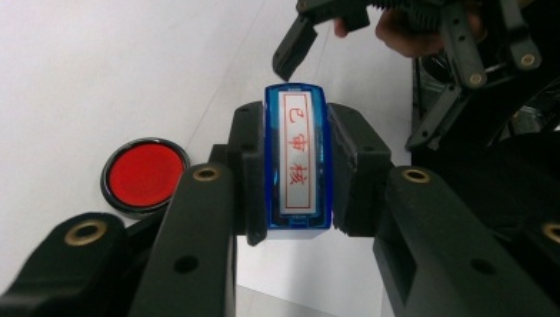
The point at (132, 104) sits deeper in the scene than the point at (360, 17), by 7.1 cm.
Given the point at (357, 292) and the point at (199, 216), the farther one from the lens is the point at (357, 292).
Comparing how far the point at (315, 82) and the point at (307, 247) are from the camera, the farther is the point at (315, 82).
The camera is separated from the point at (460, 132) by 44.3 cm.
